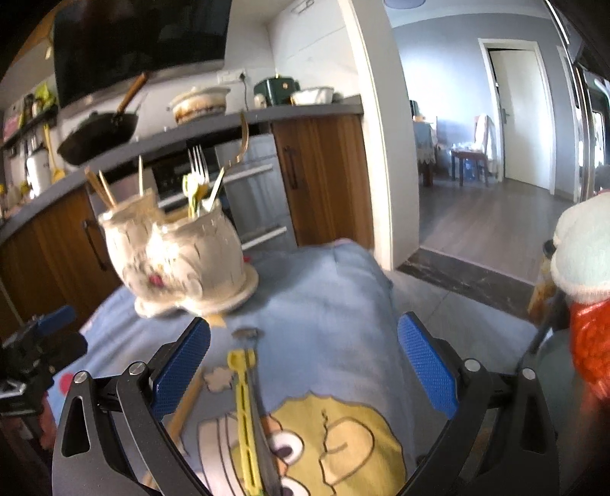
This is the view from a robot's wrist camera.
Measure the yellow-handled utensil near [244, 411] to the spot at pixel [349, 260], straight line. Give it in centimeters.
around 21.9 centimeters
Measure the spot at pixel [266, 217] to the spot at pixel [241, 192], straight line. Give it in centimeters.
around 12.3 centimeters
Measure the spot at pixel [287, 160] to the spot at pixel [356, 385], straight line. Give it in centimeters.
around 73.5 centimeters
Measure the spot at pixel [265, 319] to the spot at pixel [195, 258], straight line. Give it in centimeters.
around 9.4 centimeters
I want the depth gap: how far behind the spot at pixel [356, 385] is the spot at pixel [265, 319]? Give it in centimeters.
around 8.6 centimeters
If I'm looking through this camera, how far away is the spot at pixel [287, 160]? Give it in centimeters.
around 75.3 centimeters
